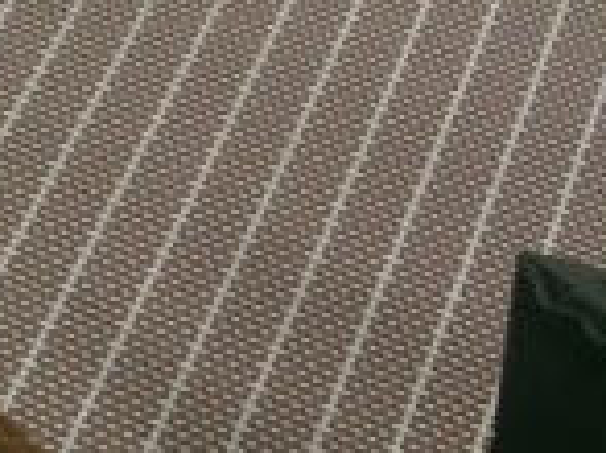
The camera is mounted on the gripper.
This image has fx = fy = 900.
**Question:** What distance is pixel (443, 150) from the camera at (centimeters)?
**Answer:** 17.9 centimetres

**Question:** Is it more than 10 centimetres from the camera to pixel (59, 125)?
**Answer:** yes

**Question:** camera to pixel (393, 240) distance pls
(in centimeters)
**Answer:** 17.1 centimetres

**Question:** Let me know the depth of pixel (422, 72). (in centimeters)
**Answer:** 18.4 centimetres

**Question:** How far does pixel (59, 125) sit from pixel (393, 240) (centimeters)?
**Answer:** 6.7 centimetres

